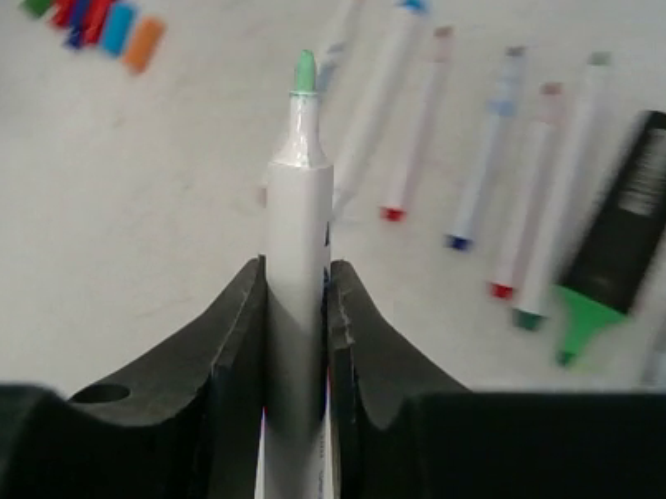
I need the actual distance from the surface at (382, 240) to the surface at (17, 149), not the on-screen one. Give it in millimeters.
About 257 mm, straight-line.

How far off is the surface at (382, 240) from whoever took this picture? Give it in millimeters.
The surface at (382, 240) sits about 287 mm away.

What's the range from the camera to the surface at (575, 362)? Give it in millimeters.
248 mm.

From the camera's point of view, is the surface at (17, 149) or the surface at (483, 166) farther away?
The surface at (17, 149) sits farther back.

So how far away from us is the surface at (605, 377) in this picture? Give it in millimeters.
The surface at (605, 377) sits about 243 mm away.

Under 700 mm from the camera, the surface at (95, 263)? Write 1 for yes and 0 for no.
1

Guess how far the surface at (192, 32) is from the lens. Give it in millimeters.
Estimated at 348 mm.

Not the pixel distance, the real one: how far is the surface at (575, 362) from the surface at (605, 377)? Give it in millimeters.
Just about 11 mm.

